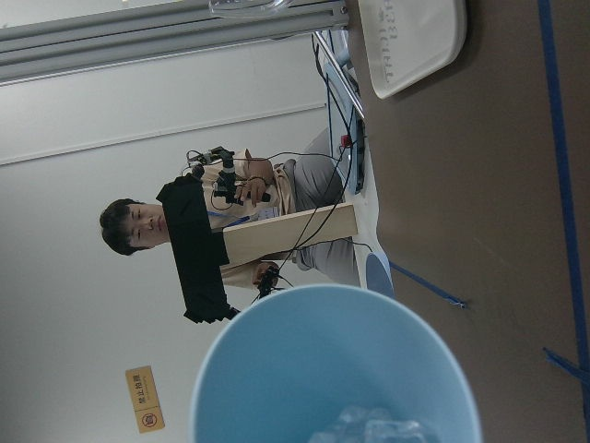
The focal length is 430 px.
What's the depth of the point at (551,412) in this frame?
[1] 33.8 centimeters [2] 74.0 centimeters
1
Checking: how far is the point at (448,371) from my camera right now?
[1] 28.8 centimeters [2] 17.1 centimeters [3] 48.4 centimeters [4] 81.3 centimeters
2
How far is the point at (149,28) from where the picture was taken?
[1] 37.2 centimeters [2] 57.4 centimeters [3] 136.1 centimeters [4] 88.3 centimeters
2
whether the point at (326,252) is farther from the viewer than the point at (406,212)
[1] Yes [2] No
1
what depth is the point at (463,306) at
[1] 89.3 centimeters [2] 45.3 centimeters
2
Tell me the distance between the point at (149,28) and the point at (406,212).
[1] 26.4 centimeters [2] 42.1 centimeters
2
Give me the depth of the point at (526,245).
[1] 71.2 centimeters [2] 32.6 centimeters
2
If you stretched a string from the point at (463,306) straight to the point at (551,412), how long would it be?
[1] 13.3 centimeters [2] 6.2 centimeters
1
